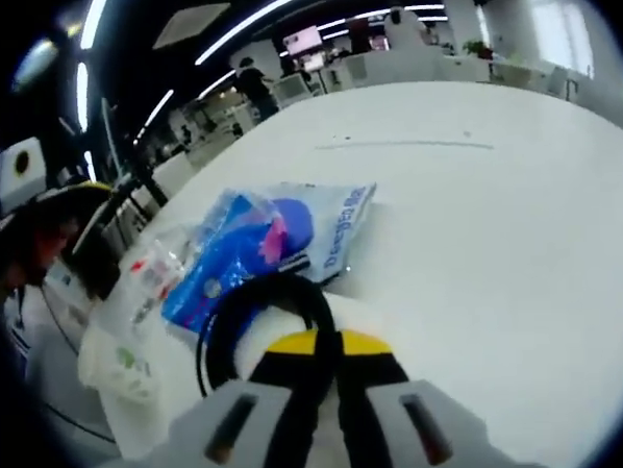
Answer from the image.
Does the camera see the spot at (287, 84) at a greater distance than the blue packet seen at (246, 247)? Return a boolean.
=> true
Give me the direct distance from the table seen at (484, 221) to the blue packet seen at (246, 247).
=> approx. 208 millimeters
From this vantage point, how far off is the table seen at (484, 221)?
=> approx. 140 millimeters
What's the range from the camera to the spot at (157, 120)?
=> approx. 3965 millimeters
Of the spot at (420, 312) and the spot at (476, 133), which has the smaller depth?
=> the spot at (420, 312)
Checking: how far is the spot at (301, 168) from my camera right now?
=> approx. 324 millimeters
